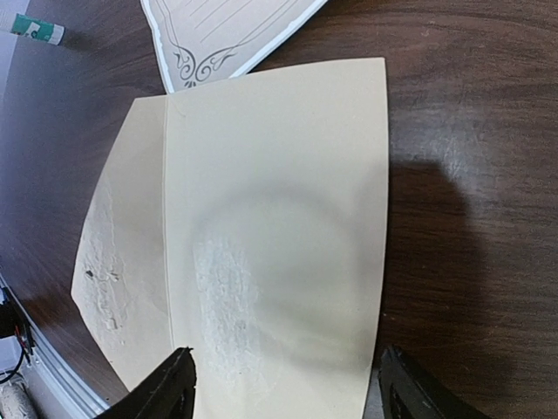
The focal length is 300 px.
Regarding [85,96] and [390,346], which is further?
[85,96]

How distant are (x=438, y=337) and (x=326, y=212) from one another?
0.063 m

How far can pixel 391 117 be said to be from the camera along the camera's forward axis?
0.096 m

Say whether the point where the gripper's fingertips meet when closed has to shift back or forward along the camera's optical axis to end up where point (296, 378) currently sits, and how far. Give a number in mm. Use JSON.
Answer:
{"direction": "forward", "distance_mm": 24}

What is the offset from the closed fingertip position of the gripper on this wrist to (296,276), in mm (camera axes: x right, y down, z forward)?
(3, -27, 23)

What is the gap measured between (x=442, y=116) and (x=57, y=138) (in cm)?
30.7

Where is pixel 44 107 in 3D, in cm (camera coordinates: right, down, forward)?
(-27.6, -11.5, 25.0)

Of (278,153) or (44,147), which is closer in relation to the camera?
(278,153)

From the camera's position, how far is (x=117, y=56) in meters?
0.172

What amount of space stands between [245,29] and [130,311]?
6.80 inches

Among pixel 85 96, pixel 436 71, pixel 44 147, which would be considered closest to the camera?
pixel 436 71

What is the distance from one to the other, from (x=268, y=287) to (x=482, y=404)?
0.342 feet

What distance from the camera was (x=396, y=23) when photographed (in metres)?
0.092

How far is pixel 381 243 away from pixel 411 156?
0.105 feet

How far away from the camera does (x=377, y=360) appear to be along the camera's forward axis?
101 millimetres

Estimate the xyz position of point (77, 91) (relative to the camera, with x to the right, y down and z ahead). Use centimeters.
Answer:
(-18.2, -10.3, 20.3)

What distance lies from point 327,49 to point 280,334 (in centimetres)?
11.9

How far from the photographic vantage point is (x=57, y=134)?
0.224 meters

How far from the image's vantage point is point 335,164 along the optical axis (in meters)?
0.106

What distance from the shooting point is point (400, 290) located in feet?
0.317

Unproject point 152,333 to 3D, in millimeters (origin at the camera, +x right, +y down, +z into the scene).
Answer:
(-79, 76, 156)

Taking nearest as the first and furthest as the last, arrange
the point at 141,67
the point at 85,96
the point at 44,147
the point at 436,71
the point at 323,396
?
the point at 436,71 → the point at 323,396 → the point at 141,67 → the point at 85,96 → the point at 44,147

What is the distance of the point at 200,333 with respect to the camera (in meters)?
0.140

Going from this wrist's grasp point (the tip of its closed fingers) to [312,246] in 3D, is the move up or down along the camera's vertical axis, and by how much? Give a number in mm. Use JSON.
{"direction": "up", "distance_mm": 40}

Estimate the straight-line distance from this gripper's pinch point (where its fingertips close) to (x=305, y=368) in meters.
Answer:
0.028

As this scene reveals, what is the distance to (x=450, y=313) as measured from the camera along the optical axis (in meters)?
0.088

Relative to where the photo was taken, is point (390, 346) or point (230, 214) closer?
point (390, 346)
